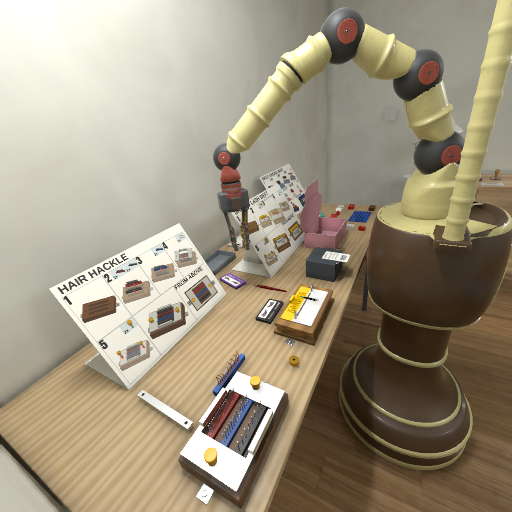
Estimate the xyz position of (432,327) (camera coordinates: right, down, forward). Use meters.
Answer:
(0.574, 0.232, 0.865)

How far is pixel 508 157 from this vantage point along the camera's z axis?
2.07m

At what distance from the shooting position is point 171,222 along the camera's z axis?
1.04 m

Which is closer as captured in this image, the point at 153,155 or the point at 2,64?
the point at 2,64

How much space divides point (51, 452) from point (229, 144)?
0.82 m

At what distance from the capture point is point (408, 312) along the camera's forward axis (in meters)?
0.88

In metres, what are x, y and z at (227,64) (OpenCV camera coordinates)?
(-0.128, -0.861, 1.197)

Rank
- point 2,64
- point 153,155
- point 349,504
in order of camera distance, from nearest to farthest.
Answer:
point 2,64, point 153,155, point 349,504

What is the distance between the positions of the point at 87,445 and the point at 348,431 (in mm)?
1130

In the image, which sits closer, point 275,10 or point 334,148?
point 275,10

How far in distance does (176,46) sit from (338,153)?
2044 mm

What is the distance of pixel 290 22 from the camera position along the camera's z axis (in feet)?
5.42

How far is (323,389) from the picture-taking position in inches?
56.81

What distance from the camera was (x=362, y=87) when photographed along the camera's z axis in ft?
7.59

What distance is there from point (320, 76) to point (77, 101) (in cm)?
214.8

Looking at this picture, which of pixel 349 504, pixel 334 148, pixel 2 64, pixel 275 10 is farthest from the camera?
pixel 334 148

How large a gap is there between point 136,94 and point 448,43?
2.35m

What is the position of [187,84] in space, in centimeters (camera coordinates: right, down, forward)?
(-26.1, -65.4, 101.4)

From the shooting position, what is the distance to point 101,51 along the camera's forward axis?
0.73 meters

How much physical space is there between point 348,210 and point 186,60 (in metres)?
1.13

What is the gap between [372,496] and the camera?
1028mm

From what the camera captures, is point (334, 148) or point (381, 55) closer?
point (381, 55)

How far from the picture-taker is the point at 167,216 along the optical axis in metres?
1.02
